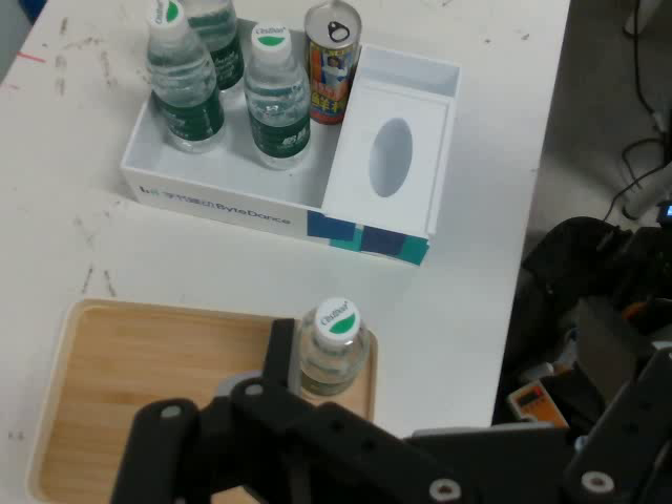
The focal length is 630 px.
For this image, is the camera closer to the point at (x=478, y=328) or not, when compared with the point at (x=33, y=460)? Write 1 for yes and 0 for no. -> 0
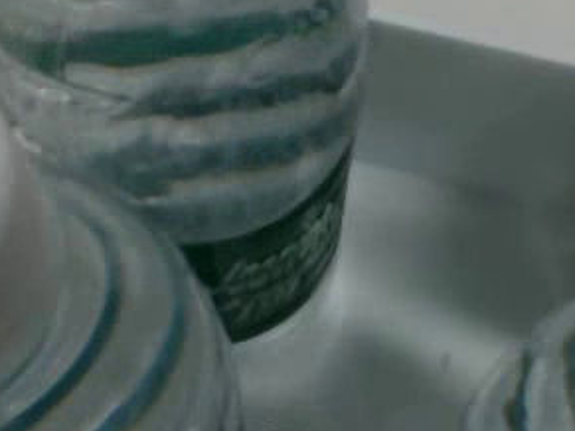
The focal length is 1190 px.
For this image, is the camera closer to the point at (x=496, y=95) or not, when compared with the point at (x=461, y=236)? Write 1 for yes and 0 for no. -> 1
